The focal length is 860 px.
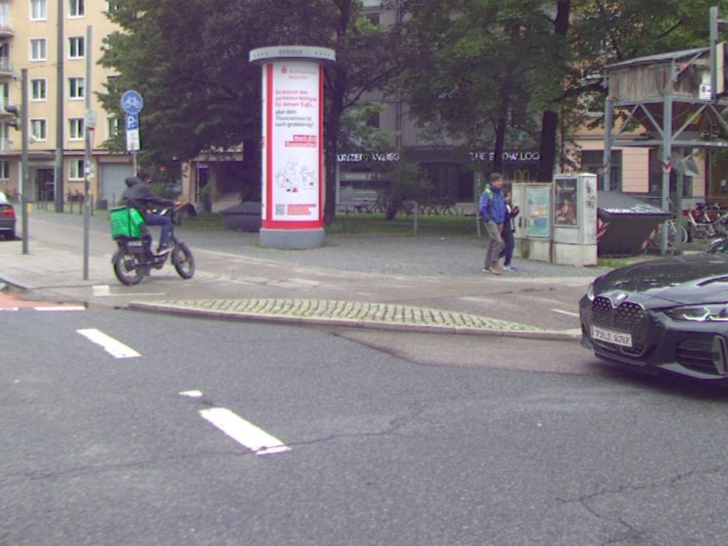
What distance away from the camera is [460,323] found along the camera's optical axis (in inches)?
378

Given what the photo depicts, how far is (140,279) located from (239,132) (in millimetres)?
13117

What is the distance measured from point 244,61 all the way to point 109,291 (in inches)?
451

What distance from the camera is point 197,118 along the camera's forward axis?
25465 millimetres

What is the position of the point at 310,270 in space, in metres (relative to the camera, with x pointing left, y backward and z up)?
(0.93, -14.48, 0.04)

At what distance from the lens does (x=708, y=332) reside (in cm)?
674

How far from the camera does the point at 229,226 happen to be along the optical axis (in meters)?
24.1

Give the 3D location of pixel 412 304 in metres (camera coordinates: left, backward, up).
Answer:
(-0.56, -10.71, -0.36)

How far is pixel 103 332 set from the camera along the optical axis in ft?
28.1

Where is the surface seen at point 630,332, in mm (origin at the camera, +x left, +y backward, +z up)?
(-2090, -7220, -442)

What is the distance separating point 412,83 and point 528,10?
346 inches

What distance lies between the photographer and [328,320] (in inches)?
382

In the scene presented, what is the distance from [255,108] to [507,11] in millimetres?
7700

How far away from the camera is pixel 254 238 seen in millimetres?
20800

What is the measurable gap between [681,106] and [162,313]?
13.5 metres

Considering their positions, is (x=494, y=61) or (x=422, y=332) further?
(x=494, y=61)

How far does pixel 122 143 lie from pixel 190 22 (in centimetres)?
518

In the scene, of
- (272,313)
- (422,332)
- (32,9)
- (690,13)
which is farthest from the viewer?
(32,9)

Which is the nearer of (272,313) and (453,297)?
(272,313)

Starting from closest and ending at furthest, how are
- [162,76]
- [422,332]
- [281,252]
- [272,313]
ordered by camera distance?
[422,332] < [272,313] < [281,252] < [162,76]

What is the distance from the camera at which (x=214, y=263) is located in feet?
50.9

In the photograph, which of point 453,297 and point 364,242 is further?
point 364,242

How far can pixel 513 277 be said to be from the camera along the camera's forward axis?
1410 centimetres
